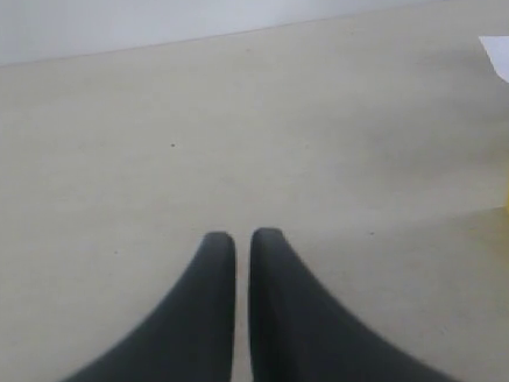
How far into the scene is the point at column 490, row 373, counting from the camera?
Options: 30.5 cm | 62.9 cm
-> 30.5 cm
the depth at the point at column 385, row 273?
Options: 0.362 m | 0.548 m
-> 0.362 m
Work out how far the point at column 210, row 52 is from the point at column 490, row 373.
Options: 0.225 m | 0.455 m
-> 0.455 m
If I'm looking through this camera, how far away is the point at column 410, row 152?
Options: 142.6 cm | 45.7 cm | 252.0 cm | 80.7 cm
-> 45.7 cm
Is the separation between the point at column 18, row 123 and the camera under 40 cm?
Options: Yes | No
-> No
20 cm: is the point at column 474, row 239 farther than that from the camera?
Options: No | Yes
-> Yes
